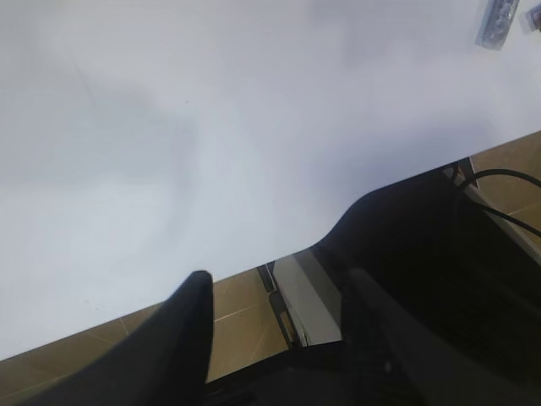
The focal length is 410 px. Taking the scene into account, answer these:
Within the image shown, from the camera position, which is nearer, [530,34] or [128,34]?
[128,34]

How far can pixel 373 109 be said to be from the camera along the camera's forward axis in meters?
0.30

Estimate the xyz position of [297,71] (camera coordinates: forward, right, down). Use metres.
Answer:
(0.287, 0.018, -0.081)

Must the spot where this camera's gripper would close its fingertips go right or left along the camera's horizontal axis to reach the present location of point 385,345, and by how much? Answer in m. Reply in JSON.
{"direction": "right", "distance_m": 0.020}

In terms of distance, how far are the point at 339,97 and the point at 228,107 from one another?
0.08 meters

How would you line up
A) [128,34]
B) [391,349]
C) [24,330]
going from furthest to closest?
[24,330] → [128,34] → [391,349]

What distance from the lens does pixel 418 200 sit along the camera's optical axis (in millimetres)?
532

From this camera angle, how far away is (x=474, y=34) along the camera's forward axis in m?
0.30

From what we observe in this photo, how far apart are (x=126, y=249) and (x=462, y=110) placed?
262 millimetres

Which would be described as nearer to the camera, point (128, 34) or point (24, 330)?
point (128, 34)

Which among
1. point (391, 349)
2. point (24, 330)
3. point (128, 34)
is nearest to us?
point (391, 349)

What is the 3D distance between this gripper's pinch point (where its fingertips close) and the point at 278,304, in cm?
98.2

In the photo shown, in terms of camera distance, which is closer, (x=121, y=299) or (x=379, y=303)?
(x=379, y=303)

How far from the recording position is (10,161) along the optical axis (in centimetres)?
27.7

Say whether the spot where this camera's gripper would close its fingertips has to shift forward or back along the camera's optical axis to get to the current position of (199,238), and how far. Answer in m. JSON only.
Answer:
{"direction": "forward", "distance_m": 0.179}

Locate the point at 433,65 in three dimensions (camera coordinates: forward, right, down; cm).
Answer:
(29.7, 11.5, -8.7)

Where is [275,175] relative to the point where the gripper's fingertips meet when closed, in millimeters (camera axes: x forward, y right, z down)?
(178, 1, -41)

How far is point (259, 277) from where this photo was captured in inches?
46.68

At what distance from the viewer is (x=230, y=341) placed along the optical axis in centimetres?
123.7

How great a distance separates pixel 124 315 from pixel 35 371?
3.548 ft

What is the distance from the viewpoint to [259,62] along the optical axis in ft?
0.93

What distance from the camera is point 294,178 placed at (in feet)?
0.98

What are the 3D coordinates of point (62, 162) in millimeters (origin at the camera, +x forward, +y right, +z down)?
(281, -140, -17)

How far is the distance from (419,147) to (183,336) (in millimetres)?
261

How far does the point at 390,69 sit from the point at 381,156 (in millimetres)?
61

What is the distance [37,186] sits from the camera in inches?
11.09

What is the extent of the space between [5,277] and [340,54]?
27.8 cm
